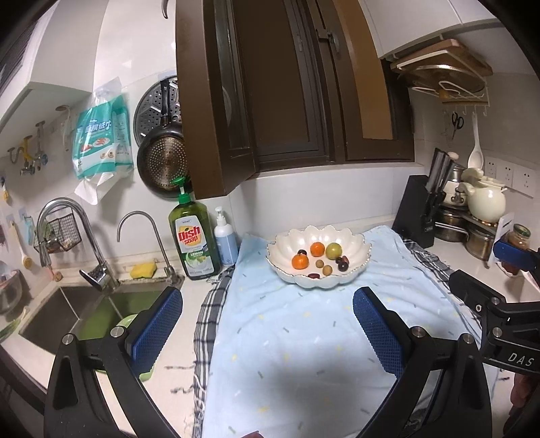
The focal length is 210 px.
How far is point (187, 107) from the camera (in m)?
0.28
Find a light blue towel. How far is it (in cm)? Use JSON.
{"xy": [303, 330], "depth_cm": 36.7}
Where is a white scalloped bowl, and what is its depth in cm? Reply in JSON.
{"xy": [357, 248], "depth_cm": 55.1}
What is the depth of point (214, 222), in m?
0.62
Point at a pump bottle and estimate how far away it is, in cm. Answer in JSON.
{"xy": [225, 239], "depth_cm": 58.7}
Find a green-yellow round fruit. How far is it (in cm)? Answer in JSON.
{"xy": [333, 250], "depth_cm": 55.6}
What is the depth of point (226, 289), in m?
0.51
